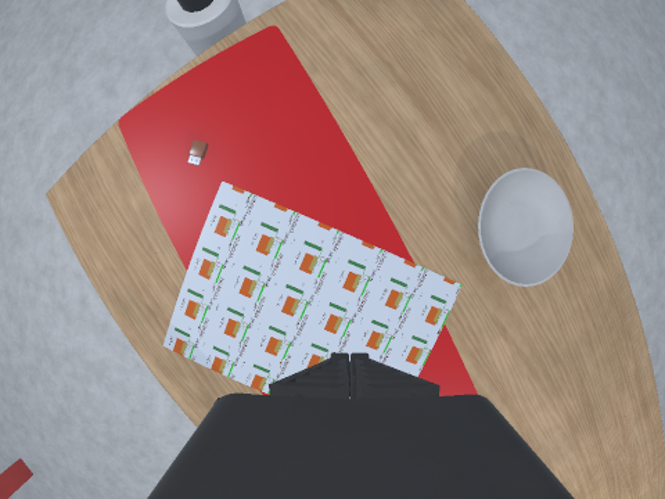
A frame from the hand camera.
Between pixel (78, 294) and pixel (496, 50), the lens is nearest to pixel (496, 50).
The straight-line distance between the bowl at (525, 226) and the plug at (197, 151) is 39.3 centimetres.
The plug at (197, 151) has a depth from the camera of 36.7 centimetres.
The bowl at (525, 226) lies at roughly 39.0 centimetres from the camera.
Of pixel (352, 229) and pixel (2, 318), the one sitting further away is pixel (2, 318).
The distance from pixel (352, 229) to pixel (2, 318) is 154.7 centimetres.
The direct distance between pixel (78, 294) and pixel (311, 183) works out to 108.6 centimetres.
